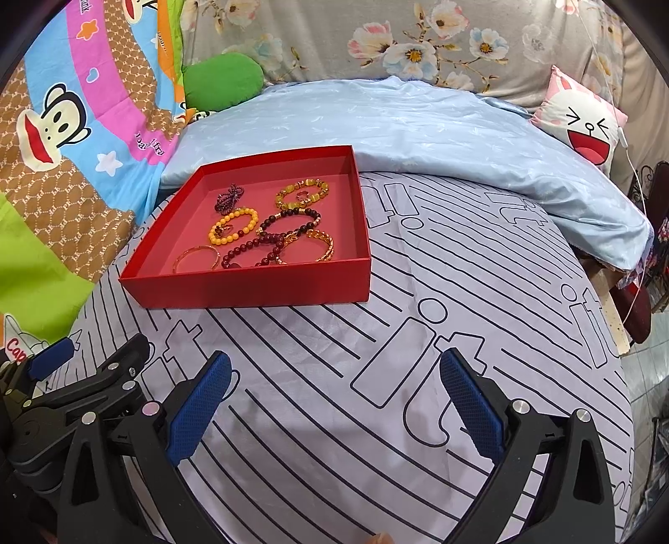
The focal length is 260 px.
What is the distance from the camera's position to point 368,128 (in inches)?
16.79

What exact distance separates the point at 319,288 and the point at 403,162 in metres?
0.254

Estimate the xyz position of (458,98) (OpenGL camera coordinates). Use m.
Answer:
(0.446, 0.664, -0.687)

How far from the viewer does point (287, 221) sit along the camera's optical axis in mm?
299

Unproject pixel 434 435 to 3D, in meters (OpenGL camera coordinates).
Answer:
(0.066, -0.103, -0.142)

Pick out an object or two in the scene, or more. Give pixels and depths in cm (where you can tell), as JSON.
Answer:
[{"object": "light blue blanket", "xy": [417, 134], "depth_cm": 40.3}, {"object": "shallow red box", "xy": [251, 288], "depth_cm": 19.7}, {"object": "green cushion", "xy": [224, 82], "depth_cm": 68.9}, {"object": "cartoon monkey quilt", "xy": [62, 145]}, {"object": "pink rabbit pillow", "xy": [582, 126]}]

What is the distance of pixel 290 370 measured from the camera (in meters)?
0.181

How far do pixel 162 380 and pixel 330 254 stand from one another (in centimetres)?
19.5

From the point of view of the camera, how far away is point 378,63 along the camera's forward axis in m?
0.760

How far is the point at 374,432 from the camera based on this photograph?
0.489 ft

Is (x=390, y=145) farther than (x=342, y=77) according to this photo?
No

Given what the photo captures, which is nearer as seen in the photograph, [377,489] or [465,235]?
[377,489]

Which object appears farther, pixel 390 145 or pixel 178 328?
pixel 390 145

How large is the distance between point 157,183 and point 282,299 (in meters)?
0.396

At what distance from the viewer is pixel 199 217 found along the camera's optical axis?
325 mm

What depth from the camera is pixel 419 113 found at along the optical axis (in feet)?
1.710

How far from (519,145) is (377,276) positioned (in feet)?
1.738

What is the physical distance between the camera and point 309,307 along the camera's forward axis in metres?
0.216
